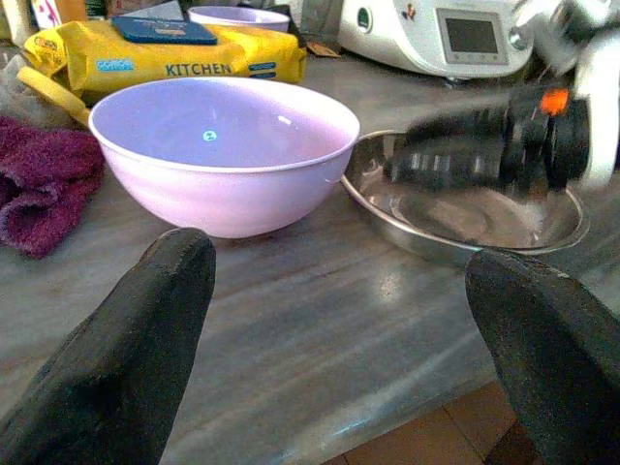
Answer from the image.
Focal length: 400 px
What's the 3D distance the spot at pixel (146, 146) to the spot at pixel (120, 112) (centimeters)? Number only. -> 2.2
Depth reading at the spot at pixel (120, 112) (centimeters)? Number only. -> 20.6
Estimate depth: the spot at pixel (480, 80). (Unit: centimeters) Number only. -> 60.5
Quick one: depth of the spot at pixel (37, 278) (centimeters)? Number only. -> 17.9
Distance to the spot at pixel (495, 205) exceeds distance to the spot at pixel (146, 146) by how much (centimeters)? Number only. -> 4.8
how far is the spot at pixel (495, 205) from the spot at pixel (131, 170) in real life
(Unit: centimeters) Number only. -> 22.6
